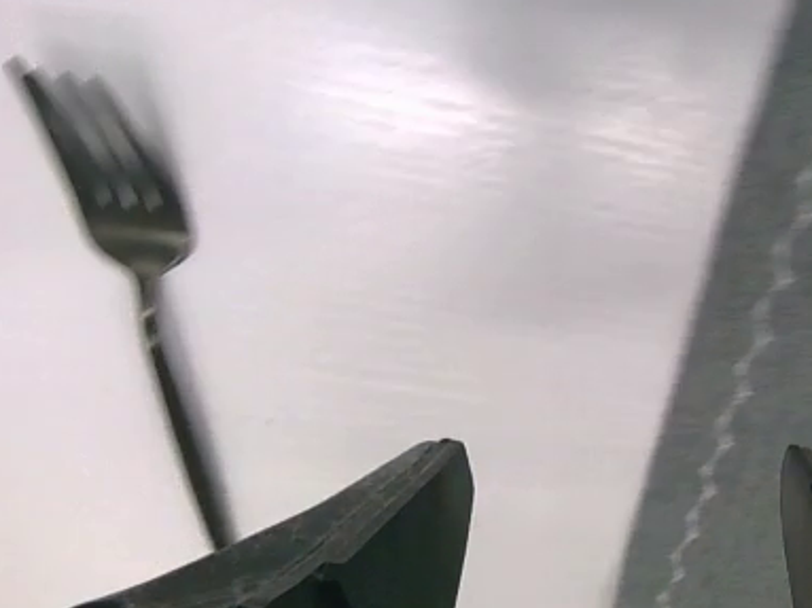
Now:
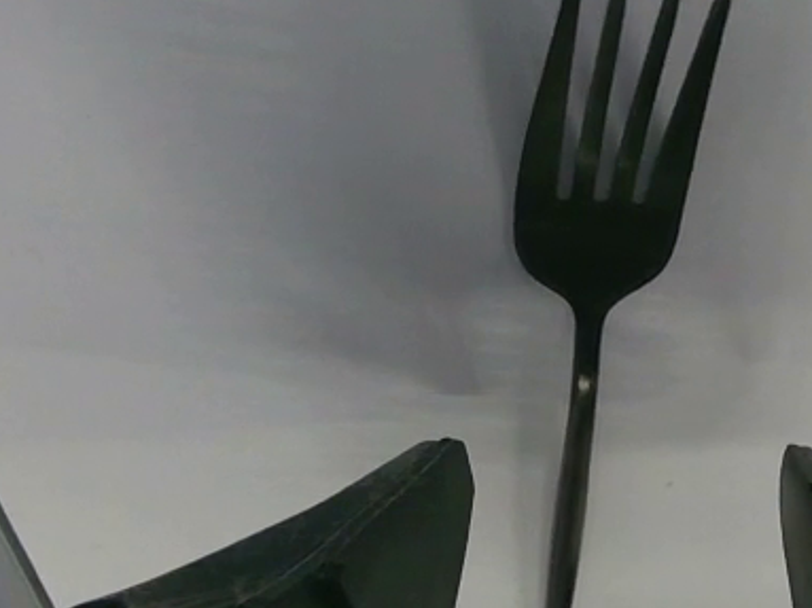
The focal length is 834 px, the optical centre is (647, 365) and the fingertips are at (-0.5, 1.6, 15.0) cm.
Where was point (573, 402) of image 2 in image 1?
[148, 342]
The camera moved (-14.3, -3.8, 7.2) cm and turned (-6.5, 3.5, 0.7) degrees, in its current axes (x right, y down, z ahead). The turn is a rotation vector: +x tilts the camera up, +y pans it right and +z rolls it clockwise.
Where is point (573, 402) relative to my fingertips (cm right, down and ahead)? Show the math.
Match in image 1: (148, 342)
Lens distortion: small
Without the rotation = (148, 342) rotated by (6.5, -3.5, -0.7) degrees = (70, 250)
Disparity in x = 70 - 573 = -503 px
Pixels from centre = 70 - 647 = -577 px
Depth = (focal length × move right - pixels from centre × move ahead) / disparity = (834 × (-14.3) - (-577) × 7.2) / (-503) = (-11926.2 - (-4154.4)) / (-503) = -7771.8 / (-503) = 15.5 cm
Right of the camera = (x - centre x) × depth / focal length = (573 - 647) × 15.5 / 834 = -1.4 cm
Down from the camera = (y - centre y) × depth / focal length = (402 - 365) × 15.5 / 834 = 0.7 cm
From the fingertips = (right, down, depth) - fingertips = (-1.4, 0.7, 15.5) - (-0.5, 1.6, 15.0) = (-0.9, -0.9, 0.5) cm
Would closing now pinch that exact spot? maybe
